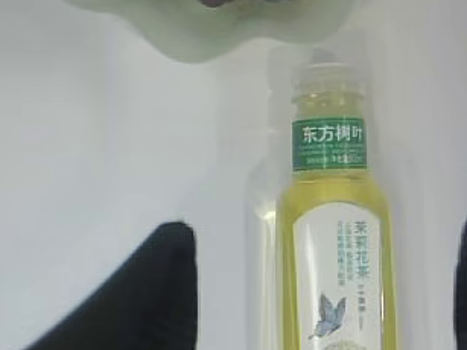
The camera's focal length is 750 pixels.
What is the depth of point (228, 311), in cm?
42.2
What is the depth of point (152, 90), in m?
0.440
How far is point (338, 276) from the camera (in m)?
0.370
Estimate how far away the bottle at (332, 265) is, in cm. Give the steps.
Real size ≈ 5.6 cm
Endpoints: (281, 267), (391, 264)
Size in the image = √((391 − 281)² + (267 − 264)²) = 110 px
Distance from the camera = focal length × real size ÷ size in the image = 750 × 5.6 ÷ 110 = 38.2 cm
